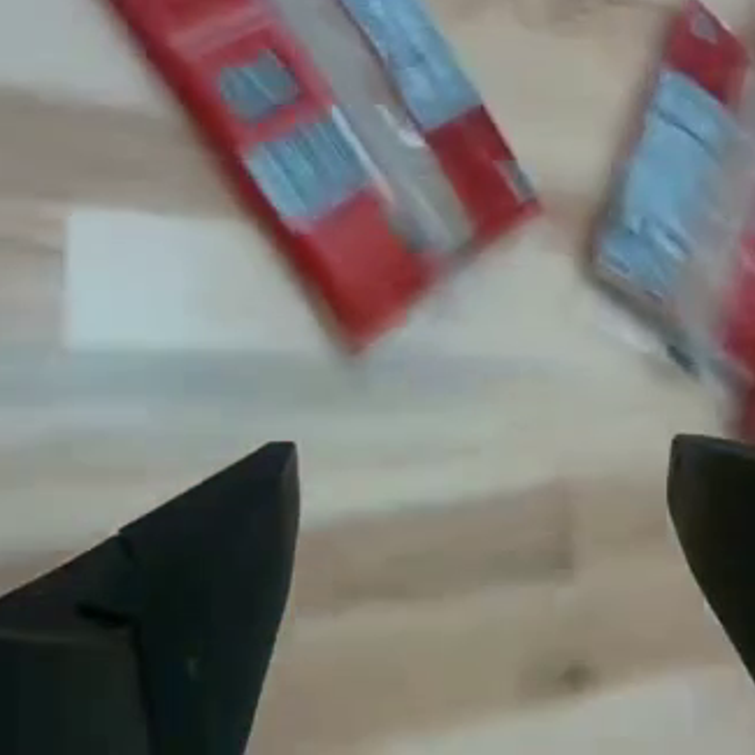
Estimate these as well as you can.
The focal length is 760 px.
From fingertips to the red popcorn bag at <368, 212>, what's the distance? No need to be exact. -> 17 cm.
